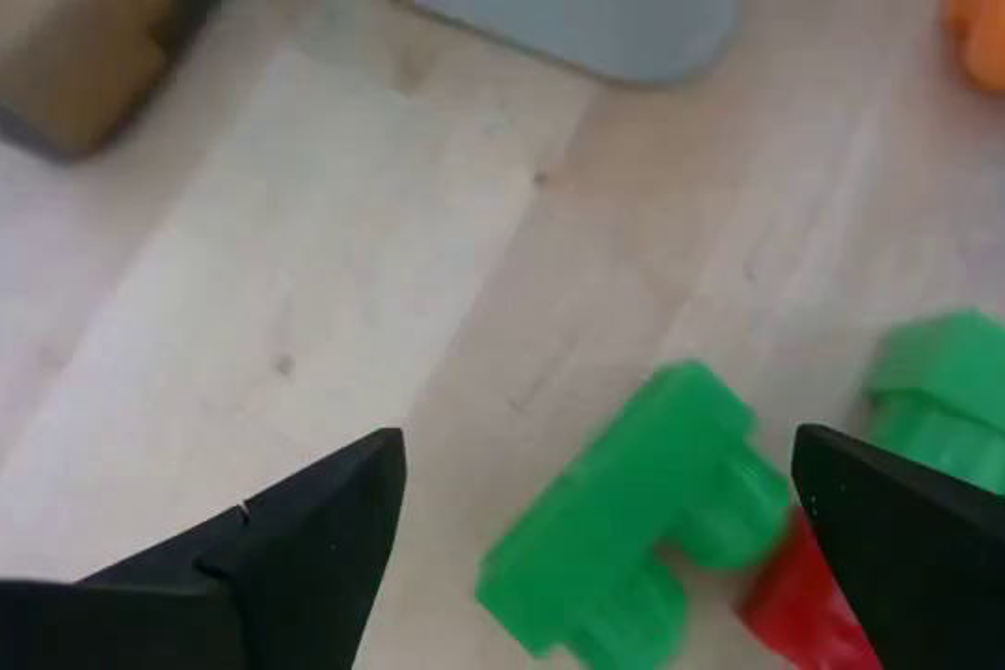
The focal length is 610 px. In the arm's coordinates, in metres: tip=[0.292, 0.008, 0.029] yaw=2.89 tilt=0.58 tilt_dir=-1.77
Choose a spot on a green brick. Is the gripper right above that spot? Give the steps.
Green brick: at (637, 512)
Spot straight below the gripper: (590, 452)
Error right in the picture ≈ 0.008 m
Error up in the picture ≈ -0.012 m
Picture right, in the arm's axes = (cos(yaw), sin(yaw)) = (cos(2.89), sin(2.89)) = (-0.969, 0.249)
Picture up, in the arm's axes = (-sin(yaw), cos(yaw)) = (-0.249, -0.969)
Move = error right × picture right + error up × picture up = 0.008 × (-0.969, 0.249) + (-0.012) × (-0.249, -0.969) = (-0.005, 0.014) m
New position = tip + move = (0.292, 0.008) + (-0.005, 0.014) = (0.287, 0.022) m
Distance to move = √((-0.005)² + 0.014²) = 0.015 m
Lined up (within 0.02 m)? 0.015 < 0.02, so yes
